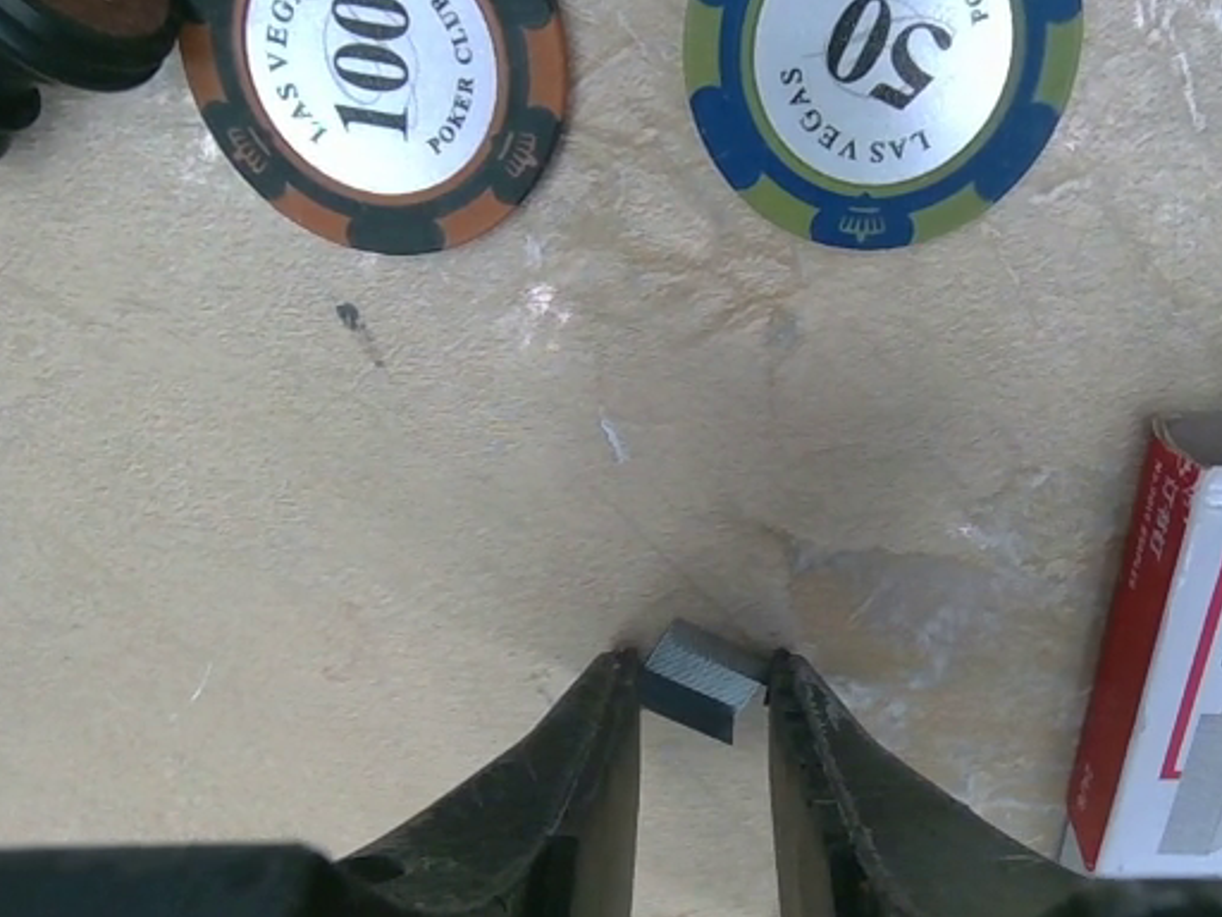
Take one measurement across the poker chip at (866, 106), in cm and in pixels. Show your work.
Actual span ~ 3.8 cm
Edges: (690, 106), (1063, 106)
Span in the image = 1063 - 690 = 373 px
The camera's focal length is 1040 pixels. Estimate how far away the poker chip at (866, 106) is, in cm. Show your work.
Depth = focal length * actual span / span in the image = 1040 * 3.8 / 373 = 10.6 cm
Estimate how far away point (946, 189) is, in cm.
11.0
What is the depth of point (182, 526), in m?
0.140
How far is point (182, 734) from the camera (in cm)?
16.1
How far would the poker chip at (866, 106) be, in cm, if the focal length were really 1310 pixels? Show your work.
Depth = focal length * actual span / span in the image = 1310 * 3.8 / 373 = 13.3 cm
